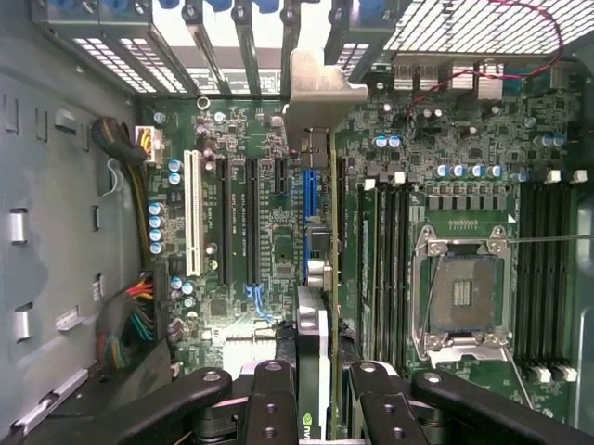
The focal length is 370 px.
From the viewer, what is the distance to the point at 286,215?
0.871 feet

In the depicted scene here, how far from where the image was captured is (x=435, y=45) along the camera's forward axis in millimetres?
218

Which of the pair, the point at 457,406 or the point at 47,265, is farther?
the point at 47,265

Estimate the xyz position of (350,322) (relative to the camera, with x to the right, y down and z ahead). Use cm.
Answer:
(4.0, 7.1, 27.3)

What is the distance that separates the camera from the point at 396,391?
93 millimetres

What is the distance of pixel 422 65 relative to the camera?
0.245 m

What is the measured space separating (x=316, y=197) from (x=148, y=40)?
14.4cm

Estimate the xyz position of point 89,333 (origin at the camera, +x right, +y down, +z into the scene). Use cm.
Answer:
(-10.9, 5.6, 19.1)

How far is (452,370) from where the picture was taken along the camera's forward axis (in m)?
0.281

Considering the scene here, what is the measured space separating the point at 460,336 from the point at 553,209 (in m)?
0.119

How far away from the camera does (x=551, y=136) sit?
266 mm

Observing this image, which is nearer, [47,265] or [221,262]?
[47,265]

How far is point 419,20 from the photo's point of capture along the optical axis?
188mm

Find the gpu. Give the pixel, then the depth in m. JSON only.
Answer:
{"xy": [312, 335], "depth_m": 0.129}

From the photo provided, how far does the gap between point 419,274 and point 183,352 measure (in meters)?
0.184

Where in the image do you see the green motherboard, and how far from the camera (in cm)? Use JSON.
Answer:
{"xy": [232, 121], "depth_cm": 25.9}

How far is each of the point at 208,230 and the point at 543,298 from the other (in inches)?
10.20

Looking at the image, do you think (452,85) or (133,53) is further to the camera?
(452,85)

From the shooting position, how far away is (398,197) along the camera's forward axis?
0.875 feet
